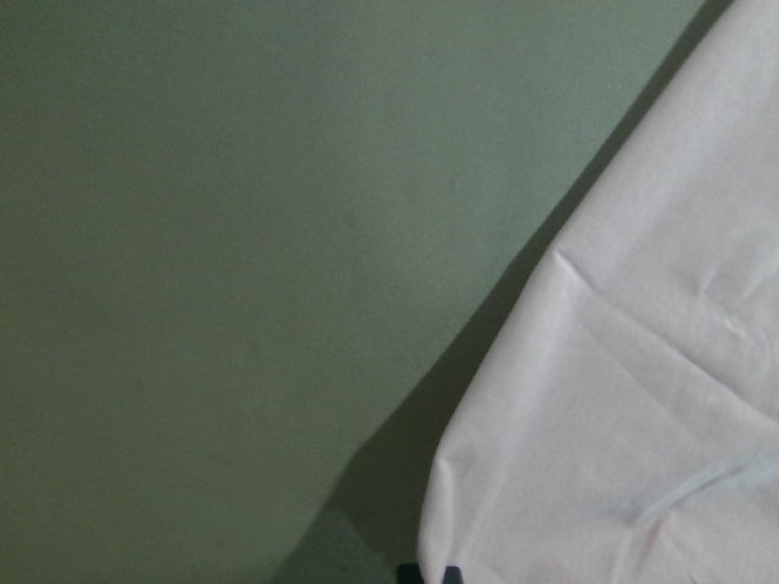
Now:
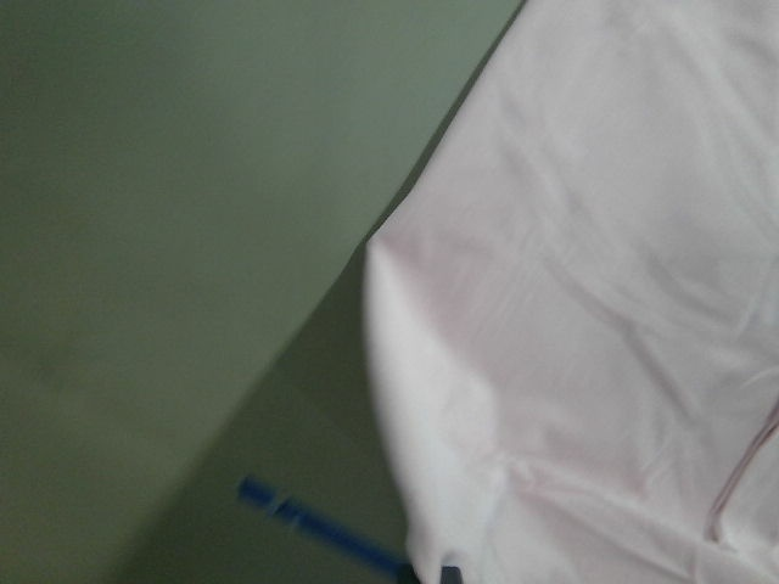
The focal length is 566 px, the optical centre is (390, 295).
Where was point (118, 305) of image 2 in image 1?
out of view
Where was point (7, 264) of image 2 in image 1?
out of view
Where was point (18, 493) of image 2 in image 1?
out of view
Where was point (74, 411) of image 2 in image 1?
out of view
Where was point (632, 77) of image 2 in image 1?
out of view
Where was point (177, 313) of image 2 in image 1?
out of view
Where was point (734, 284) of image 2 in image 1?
out of view
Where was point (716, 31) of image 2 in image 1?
out of view
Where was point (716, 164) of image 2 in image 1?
out of view
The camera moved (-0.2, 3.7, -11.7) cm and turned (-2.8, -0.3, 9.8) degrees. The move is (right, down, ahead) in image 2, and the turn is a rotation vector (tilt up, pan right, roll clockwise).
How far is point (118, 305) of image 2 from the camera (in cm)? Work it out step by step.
Match in image 1: out of view, so can't triangulate
Depth ≈ 27.9 cm
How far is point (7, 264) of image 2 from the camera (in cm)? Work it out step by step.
Match in image 1: out of view, so can't triangulate
Depth ≈ 27.2 cm
